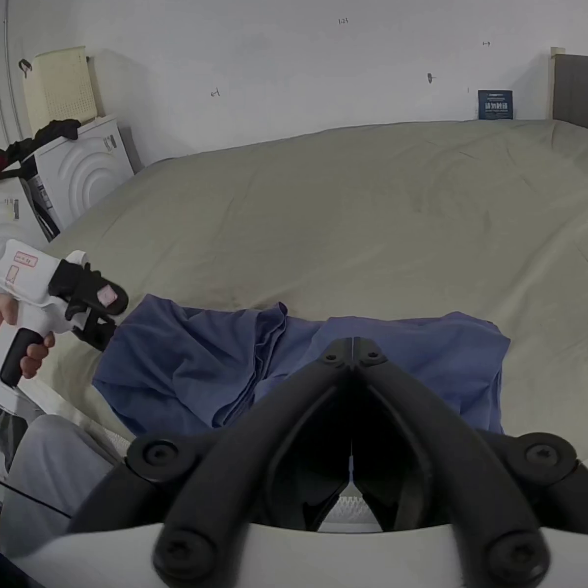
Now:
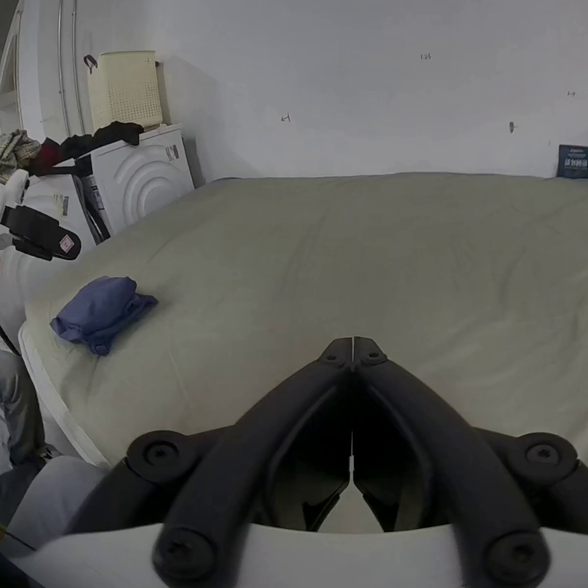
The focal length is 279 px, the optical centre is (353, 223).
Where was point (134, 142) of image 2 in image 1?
[73, 137]
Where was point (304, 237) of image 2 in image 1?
[239, 189]
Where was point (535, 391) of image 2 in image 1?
[451, 270]
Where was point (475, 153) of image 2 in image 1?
[397, 105]
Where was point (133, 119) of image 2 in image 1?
[70, 115]
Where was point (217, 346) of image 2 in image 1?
[168, 283]
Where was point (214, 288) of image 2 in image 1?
[162, 243]
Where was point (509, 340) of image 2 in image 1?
[422, 235]
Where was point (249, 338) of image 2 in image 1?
[196, 270]
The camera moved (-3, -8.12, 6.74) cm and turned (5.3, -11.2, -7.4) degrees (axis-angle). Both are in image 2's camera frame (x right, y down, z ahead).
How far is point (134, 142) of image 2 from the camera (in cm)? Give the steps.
Match in image 1: (73, 137)
Lens distortion: too large to triangulate
Estimated depth ≈ 95.7 cm
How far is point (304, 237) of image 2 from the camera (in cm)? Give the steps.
Match in image 1: (239, 189)
Lens distortion: too large to triangulate
Estimated depth ≈ 63.8 cm
